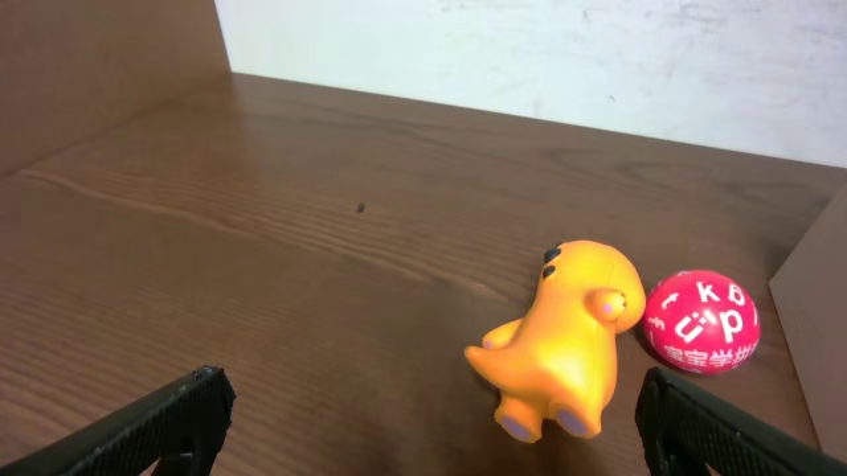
Operator: In a mirrored copy of the camera image, which side of the orange dinosaur would the red ball appear on: left or right?
Robot: left
Operator: To drag the red ball toward the centre of the photo, which way should it be pulled, left or right?
Robot: left
